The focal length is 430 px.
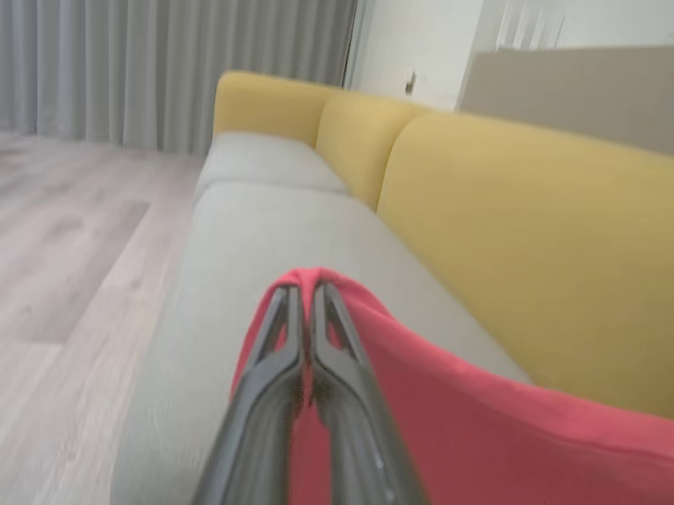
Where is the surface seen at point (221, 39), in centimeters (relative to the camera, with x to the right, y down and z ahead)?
(-87.9, -161.3, 319.6)

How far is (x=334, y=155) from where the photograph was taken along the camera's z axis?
2.136 m

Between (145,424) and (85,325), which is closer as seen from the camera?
(145,424)

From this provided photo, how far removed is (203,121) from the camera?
11.070 feet

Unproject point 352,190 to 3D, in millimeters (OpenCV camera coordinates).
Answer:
(61, -253, 1758)

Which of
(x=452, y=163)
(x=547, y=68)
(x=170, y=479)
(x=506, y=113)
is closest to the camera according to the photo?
(x=170, y=479)

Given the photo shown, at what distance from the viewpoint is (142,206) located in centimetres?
204.9

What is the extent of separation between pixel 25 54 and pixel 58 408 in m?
3.223

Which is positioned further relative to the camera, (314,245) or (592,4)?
(592,4)

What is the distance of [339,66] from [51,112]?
2.263 m

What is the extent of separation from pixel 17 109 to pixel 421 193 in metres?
3.326

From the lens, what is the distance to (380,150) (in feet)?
5.052

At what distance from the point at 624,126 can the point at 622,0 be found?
65.8 cm

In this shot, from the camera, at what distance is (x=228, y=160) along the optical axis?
1725 mm

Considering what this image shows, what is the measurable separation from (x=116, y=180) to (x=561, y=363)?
2.435m

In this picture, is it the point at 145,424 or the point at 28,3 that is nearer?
the point at 145,424

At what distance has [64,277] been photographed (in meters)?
1.300

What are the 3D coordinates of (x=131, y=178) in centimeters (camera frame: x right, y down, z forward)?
(-123.0, -44.3, 248.2)

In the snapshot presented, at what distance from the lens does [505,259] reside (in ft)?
2.697

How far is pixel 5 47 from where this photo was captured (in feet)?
9.480

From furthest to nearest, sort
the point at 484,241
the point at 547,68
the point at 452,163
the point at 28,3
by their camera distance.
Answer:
the point at 28,3
the point at 547,68
the point at 452,163
the point at 484,241

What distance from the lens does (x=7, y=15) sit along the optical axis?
283.2cm

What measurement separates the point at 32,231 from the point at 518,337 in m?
1.708
